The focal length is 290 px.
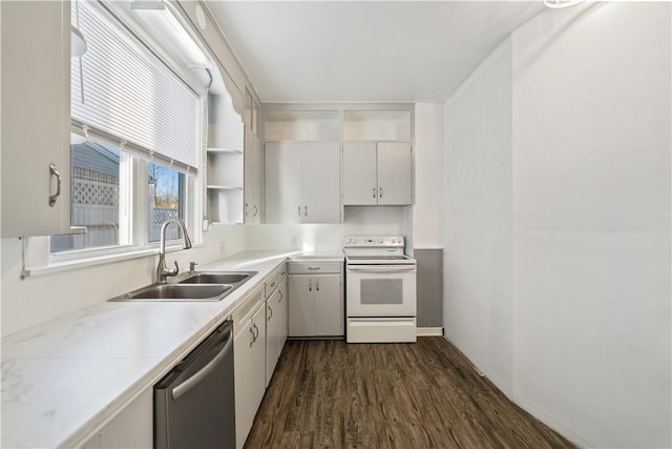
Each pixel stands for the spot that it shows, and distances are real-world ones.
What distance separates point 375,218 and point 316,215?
0.78 metres

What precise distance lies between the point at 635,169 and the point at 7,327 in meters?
2.54

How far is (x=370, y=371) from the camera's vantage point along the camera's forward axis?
239cm

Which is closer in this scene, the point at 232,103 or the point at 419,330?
the point at 232,103

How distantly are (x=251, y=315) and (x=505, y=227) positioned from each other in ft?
5.95

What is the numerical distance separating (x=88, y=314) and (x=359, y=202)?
255 cm

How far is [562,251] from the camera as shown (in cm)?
166

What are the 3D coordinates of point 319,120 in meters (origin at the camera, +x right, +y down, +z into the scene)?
(-0.20, -1.28, 3.52)

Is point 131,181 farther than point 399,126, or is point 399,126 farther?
point 399,126

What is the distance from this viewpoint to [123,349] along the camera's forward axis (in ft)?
2.72

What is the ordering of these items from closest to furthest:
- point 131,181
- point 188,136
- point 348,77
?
1. point 131,181
2. point 188,136
3. point 348,77

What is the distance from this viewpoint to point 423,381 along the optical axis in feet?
7.38

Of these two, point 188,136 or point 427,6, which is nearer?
point 427,6

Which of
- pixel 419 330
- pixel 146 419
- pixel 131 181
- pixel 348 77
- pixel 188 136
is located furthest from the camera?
pixel 419 330

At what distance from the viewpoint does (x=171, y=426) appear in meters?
0.82

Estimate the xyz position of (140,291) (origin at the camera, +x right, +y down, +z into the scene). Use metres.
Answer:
(-1.04, 0.36, 1.51)

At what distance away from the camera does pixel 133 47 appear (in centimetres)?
156

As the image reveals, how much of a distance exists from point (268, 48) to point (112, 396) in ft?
7.60

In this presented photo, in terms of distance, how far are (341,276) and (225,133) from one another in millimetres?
1768

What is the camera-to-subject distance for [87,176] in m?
1.37

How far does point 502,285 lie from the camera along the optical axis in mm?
2084

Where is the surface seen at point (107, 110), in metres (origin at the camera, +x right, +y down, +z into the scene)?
(-1.08, -0.54, 1.36)

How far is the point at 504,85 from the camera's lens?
2.04 meters
